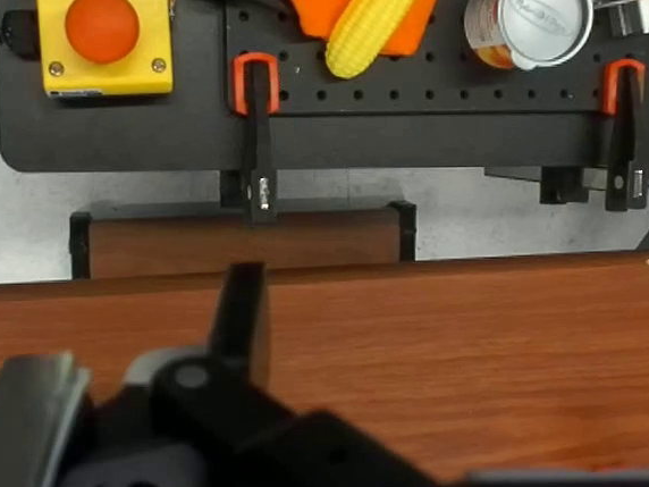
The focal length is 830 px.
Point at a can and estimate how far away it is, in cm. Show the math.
Pixel: (530, 13)
Edges: (463, 26), (594, 6)
Apparent size = √((594 − 463)² + (26 − 6)²) = 133 px
True size ≈ 8.5 cm
Distance from the camera = focal length × true size ÷ apparent size = 830 × 8.5 ÷ 133 = 53.0 cm
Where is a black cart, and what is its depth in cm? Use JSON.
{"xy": [418, 144], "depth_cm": 58.9}
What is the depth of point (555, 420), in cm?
63.9
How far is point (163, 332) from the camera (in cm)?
55.4
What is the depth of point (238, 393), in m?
0.111
